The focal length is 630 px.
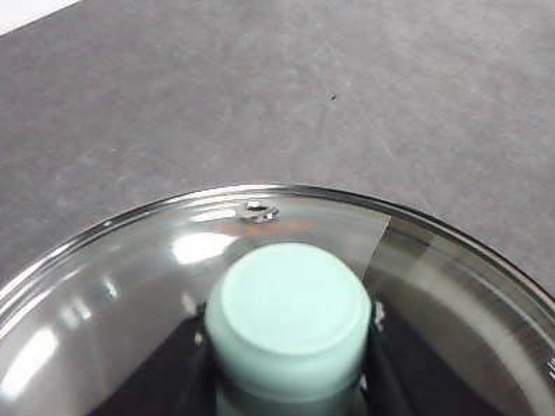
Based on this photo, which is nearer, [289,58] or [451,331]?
[451,331]

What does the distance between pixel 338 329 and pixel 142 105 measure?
1.352 feet

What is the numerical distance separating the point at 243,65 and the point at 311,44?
0.07m

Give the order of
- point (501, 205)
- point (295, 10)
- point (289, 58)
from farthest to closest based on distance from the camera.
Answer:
point (295, 10)
point (289, 58)
point (501, 205)

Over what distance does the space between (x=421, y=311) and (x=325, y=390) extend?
0.225 ft

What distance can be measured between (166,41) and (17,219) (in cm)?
22.5

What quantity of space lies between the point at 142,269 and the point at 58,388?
3.4cm

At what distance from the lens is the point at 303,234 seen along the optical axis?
176mm

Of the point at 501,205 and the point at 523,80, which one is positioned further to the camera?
the point at 523,80

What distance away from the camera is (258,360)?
0.325 ft

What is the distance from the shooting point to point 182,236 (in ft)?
0.57

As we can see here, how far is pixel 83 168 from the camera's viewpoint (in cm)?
43.5

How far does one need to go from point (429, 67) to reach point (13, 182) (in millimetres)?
331

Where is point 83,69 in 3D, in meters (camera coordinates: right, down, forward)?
(-0.160, -0.115, 0.523)

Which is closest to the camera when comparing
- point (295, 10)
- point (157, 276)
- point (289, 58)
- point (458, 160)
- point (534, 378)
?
point (534, 378)

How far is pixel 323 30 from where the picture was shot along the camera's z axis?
56.7 centimetres

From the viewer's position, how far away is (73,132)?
463mm

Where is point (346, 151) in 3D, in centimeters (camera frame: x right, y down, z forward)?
(4.9, -4.0, 44.6)

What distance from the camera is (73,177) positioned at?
42.8 cm

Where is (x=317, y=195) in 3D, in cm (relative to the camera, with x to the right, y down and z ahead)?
(1.1, -0.4, 18.1)

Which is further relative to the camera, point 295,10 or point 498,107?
point 295,10

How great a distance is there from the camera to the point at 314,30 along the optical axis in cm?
56.7

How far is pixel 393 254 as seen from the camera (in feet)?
0.56
